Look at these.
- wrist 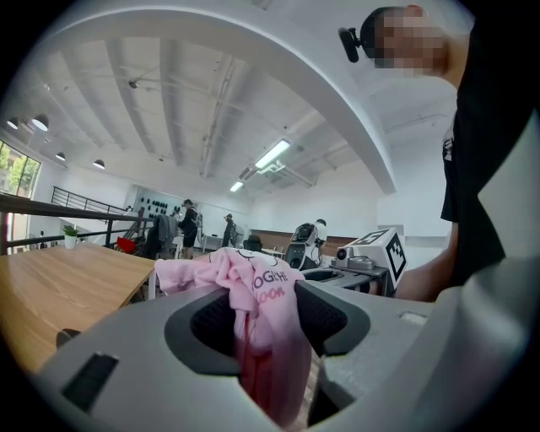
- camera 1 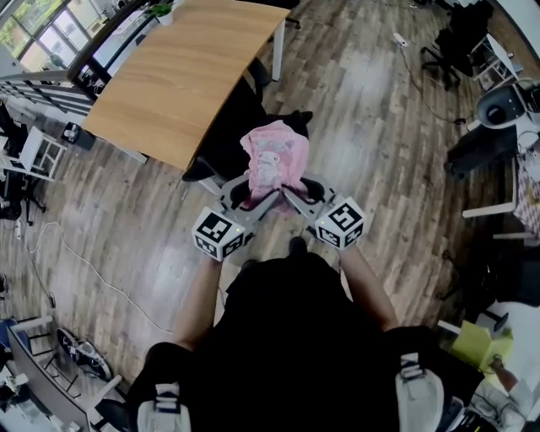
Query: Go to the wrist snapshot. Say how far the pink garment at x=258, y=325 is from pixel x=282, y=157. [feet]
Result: 10.9 feet
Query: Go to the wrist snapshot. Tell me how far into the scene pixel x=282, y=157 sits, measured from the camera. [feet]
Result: 9.8 feet
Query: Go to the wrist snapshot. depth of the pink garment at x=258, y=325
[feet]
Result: 0.3 feet
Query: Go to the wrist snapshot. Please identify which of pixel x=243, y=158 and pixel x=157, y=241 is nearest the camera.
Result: pixel x=157, y=241
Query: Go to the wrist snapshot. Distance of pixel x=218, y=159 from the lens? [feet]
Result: 13.0 feet
